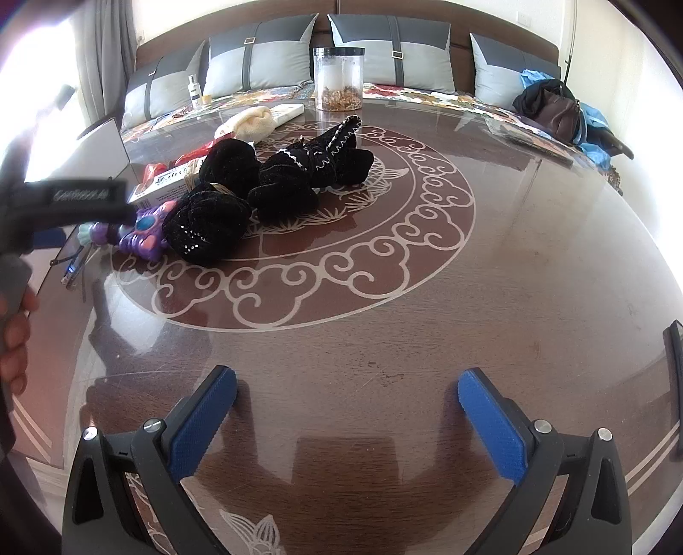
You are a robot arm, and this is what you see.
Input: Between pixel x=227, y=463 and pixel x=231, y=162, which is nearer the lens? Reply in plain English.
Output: In the comparison between pixel x=231, y=162 and pixel x=227, y=463, the closer to the camera is pixel x=227, y=463.
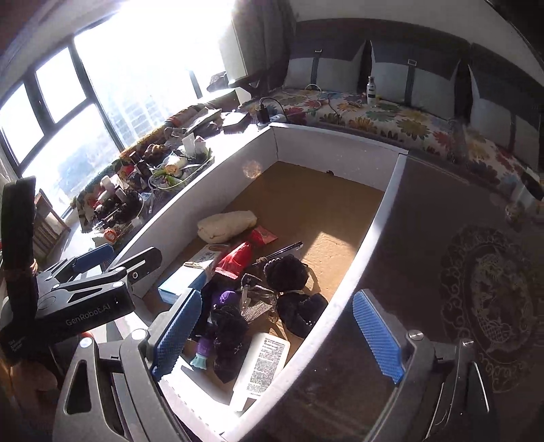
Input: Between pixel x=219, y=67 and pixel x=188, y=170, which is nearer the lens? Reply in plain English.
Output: In the comparison between pixel x=188, y=170 and pixel x=219, y=67, the closer to the camera is pixel x=188, y=170.
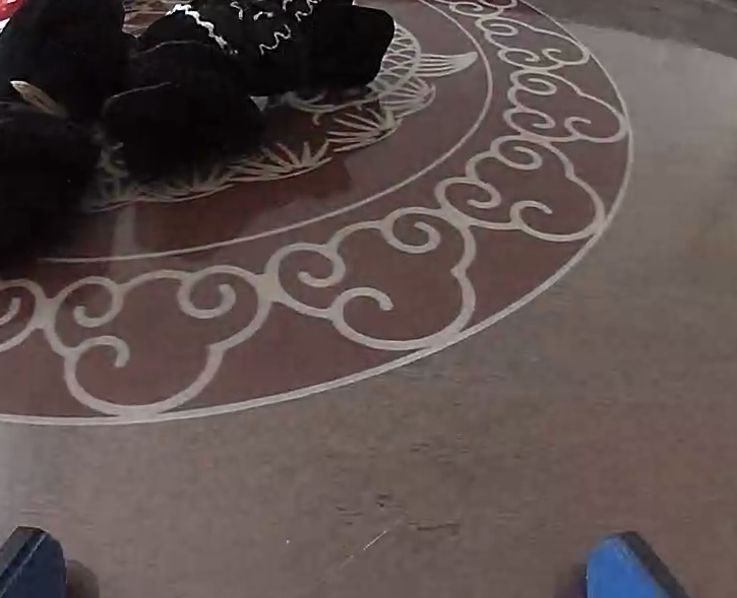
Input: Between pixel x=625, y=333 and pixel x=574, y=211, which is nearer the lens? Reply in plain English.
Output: In the comparison between pixel x=574, y=211 and pixel x=625, y=333, the closer to the camera is pixel x=625, y=333.
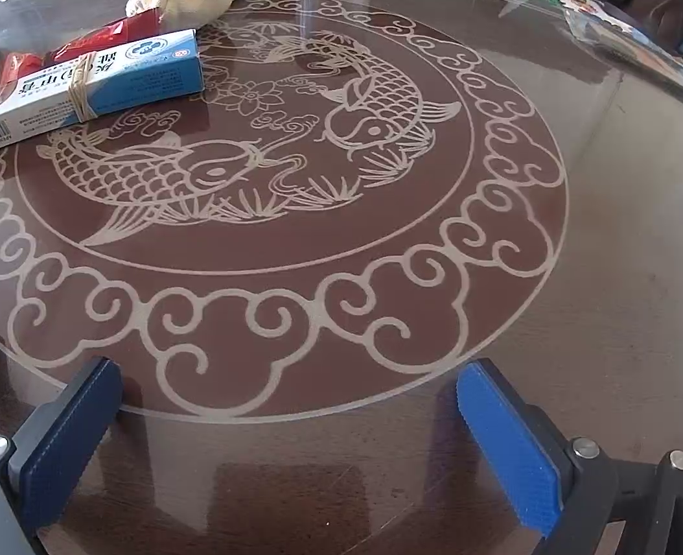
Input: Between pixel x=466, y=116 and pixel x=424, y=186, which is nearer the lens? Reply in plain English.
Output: In the comparison between pixel x=424, y=186 and pixel x=466, y=116, the closer to the camera is pixel x=424, y=186.
